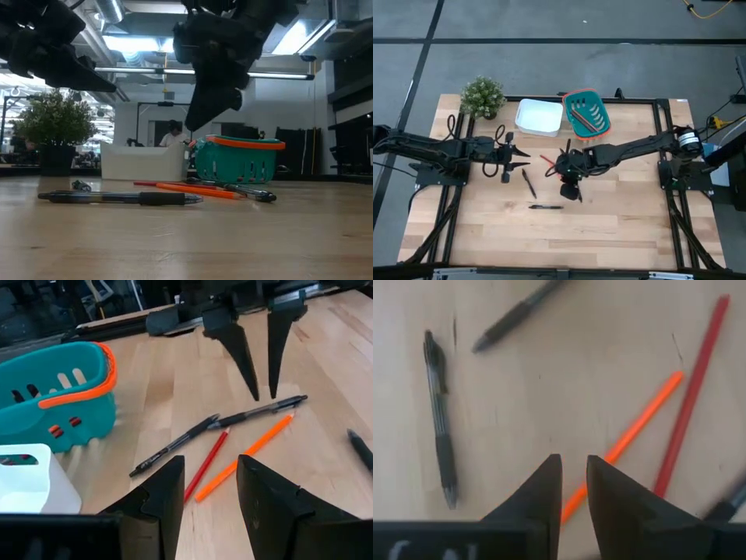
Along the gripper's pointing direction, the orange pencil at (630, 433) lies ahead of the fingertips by 3 in.
